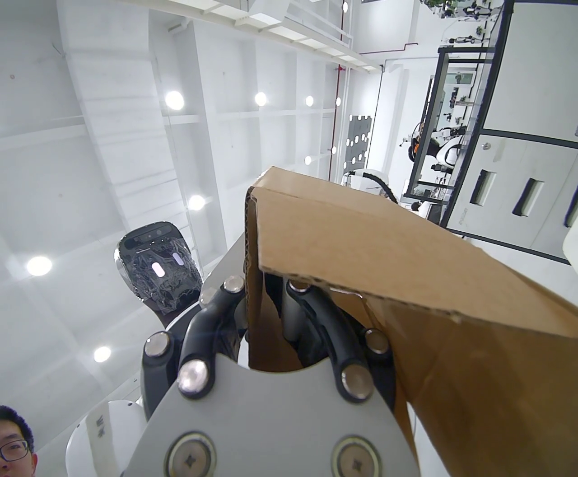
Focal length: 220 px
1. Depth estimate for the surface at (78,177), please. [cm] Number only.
312.0
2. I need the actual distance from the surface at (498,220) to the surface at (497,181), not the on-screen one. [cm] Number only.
13.9
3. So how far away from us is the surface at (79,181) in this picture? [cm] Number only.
314.0
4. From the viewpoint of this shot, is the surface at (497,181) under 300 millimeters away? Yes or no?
no
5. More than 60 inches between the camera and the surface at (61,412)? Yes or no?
yes
